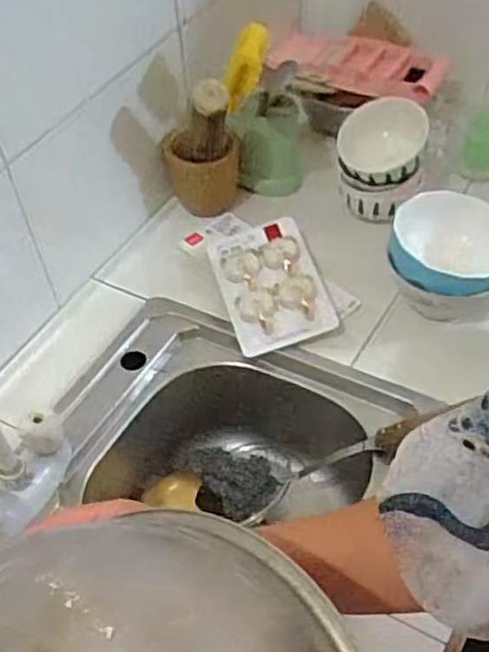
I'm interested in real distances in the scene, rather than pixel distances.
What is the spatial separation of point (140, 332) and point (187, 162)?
10.02 inches

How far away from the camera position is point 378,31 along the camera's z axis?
47.00 inches

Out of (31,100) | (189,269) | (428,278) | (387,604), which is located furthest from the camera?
(31,100)

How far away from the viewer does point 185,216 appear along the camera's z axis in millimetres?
985

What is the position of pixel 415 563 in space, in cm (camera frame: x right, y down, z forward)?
(10.2, 14.1, 39.5)

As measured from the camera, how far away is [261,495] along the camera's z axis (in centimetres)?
82.4

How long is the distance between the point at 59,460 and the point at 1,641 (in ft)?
1.50

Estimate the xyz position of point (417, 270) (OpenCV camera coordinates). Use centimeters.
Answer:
(18.7, -5.6, 77.7)

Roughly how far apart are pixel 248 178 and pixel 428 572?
70.7 cm

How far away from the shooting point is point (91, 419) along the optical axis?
78.5 cm

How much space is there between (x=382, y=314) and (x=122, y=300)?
334 mm

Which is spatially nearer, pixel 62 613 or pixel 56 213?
pixel 62 613

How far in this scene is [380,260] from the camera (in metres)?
0.91

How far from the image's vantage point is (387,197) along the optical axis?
0.92m

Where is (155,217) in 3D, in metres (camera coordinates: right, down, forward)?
(-0.119, -0.139, 0.968)

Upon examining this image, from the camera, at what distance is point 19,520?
2.202 feet

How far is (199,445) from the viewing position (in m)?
0.88

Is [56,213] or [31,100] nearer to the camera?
[56,213]

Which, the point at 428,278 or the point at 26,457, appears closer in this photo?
the point at 26,457

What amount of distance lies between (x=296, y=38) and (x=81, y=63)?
35.3cm

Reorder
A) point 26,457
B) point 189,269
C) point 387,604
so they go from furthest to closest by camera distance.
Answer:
point 189,269 > point 26,457 > point 387,604

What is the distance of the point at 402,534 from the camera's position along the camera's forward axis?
402 millimetres

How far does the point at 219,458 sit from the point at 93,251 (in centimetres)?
37.5
